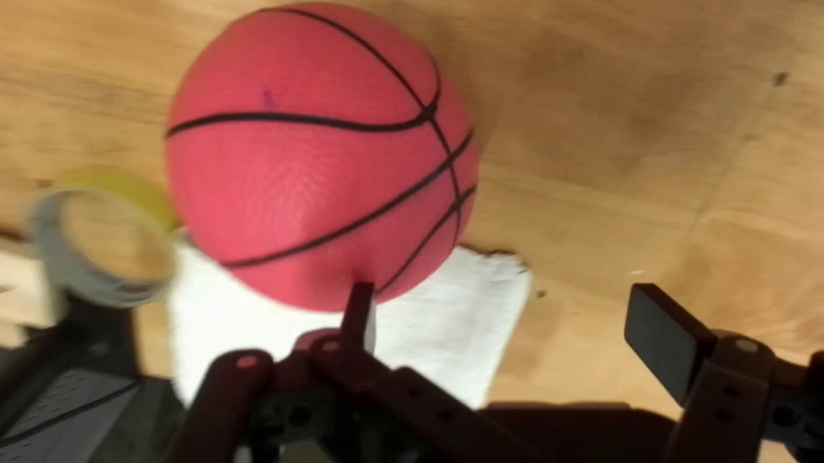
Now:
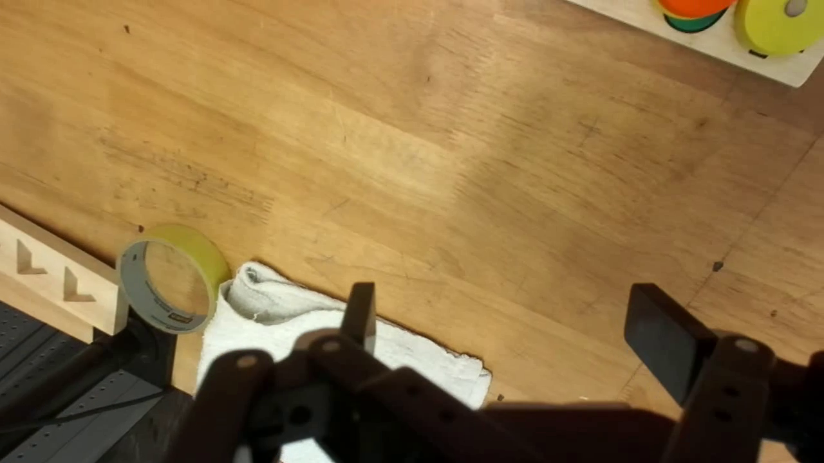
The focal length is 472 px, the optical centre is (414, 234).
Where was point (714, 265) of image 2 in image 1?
[776, 78]
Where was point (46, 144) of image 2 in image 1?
out of view
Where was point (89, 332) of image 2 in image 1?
[18, 331]
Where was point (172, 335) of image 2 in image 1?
[128, 310]
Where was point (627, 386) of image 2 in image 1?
[684, 246]
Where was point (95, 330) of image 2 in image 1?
[26, 327]
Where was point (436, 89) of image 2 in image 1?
out of view
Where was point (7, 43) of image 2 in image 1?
out of view
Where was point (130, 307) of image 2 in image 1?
[65, 287]
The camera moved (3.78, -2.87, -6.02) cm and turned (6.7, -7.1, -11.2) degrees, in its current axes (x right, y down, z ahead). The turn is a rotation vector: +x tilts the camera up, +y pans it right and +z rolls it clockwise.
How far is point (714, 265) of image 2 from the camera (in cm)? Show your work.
Same point in image 1: (776, 78)
Lens distortion: small
With the camera's turn undone = (776, 78) rotated by (-6.7, 7.1, 11.2) degrees = (890, 207)
Parallax in x = 890 − 714 = 176 px
Pixels from centre = 890 − 414 = 476 px
Depth = (focal length × move right − pixels from centre × move ahead) ÷ parallax = (472 × 3.78 − 476 × (-6.02)) ÷ 176 = (1784.16 − (-2865.52)) ÷ 176 = 4649.68 ÷ 176 = 26.4 cm
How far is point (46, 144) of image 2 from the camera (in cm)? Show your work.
Same point in image 1: out of view, so can't triangulate
Depth ≈ 35.5 cm
